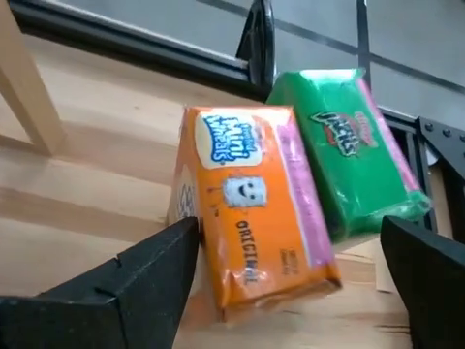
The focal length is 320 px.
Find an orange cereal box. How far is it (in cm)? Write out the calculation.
Location: (243, 183)
Edges: (228, 108), (265, 309)
Span in pixels = √((265 − 228)² + (309 − 108)²) = 204 px
True span ≈ 7.0 cm
Distance = focal length × true span ÷ span in pixels = 320 × 7.0 ÷ 204 = 11.0 cm
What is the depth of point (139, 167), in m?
0.221
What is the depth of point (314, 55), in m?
1.584
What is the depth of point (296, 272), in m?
0.098
